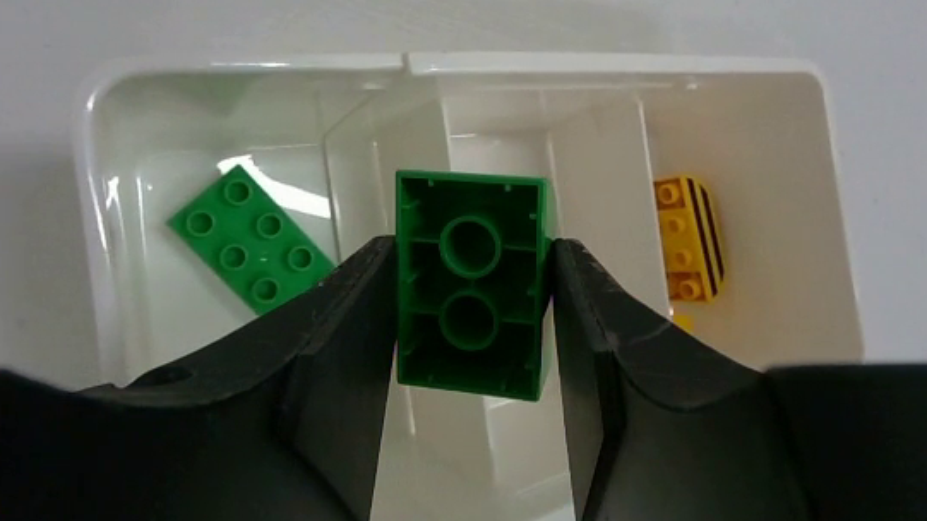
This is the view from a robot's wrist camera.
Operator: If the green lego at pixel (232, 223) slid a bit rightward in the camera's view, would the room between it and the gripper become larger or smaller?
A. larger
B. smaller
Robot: B
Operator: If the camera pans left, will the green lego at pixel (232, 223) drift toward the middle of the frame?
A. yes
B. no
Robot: A
